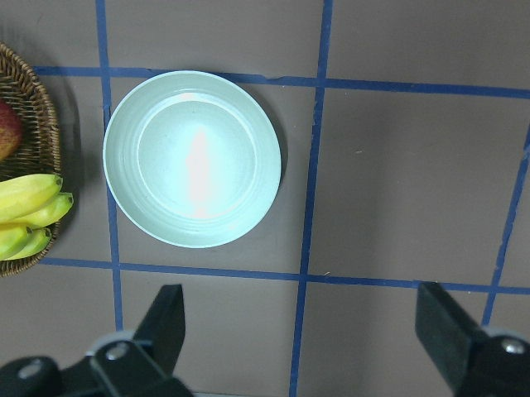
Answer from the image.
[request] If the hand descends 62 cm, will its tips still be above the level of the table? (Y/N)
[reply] N.
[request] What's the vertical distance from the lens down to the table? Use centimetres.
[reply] Roughly 44.5 cm.
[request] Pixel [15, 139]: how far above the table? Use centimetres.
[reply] Roughly 4.0 cm.
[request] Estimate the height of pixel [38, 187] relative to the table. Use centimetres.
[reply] Roughly 9.1 cm.
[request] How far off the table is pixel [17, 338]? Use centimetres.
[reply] Roughly 0.0 cm.
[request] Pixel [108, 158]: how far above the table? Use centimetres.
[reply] Roughly 2.4 cm.
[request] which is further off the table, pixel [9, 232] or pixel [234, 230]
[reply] Pixel [9, 232].
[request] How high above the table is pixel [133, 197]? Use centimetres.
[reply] Roughly 1.6 cm.
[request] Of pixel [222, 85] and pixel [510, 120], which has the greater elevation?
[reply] Pixel [222, 85].
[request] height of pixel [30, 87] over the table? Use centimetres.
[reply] Roughly 2.2 cm.
